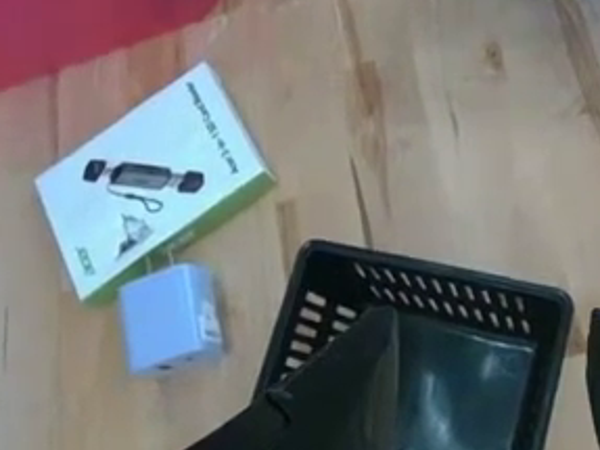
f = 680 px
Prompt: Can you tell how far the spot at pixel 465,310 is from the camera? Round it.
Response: 28 cm.

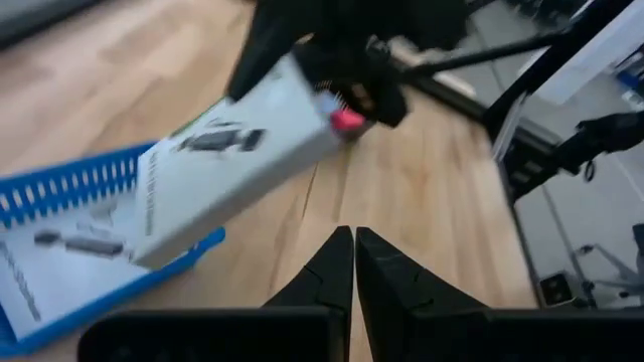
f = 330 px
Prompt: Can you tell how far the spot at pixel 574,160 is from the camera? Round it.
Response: 78 cm.

